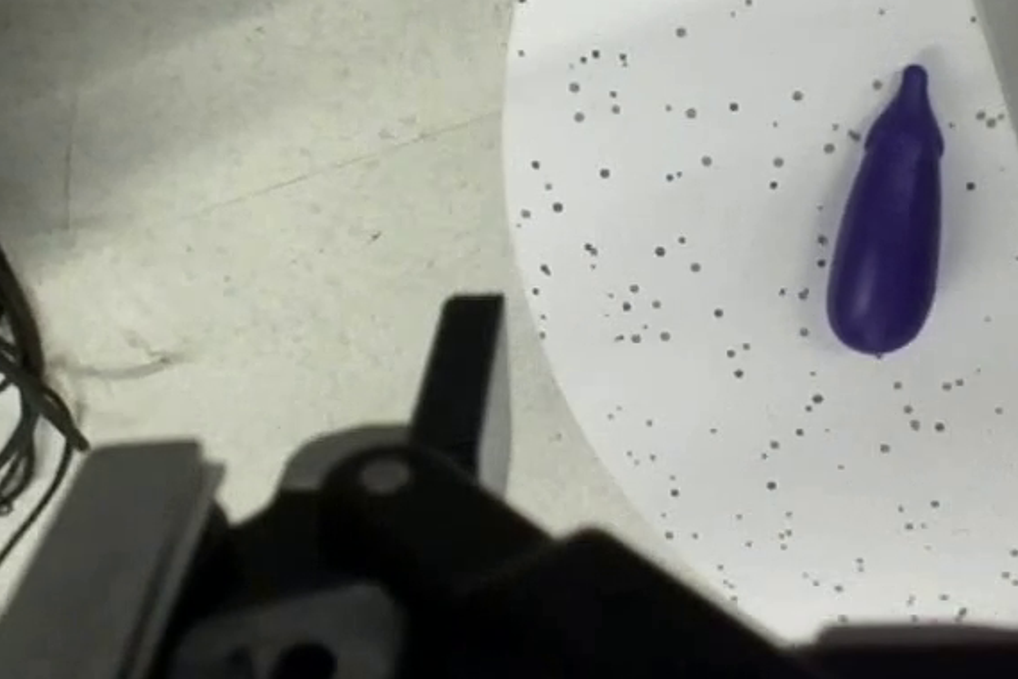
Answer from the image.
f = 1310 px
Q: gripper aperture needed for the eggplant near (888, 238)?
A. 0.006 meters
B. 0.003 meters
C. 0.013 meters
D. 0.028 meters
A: D
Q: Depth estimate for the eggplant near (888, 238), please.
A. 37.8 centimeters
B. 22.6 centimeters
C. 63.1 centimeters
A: A
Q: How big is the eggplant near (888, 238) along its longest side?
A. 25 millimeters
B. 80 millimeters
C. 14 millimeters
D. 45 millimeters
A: B
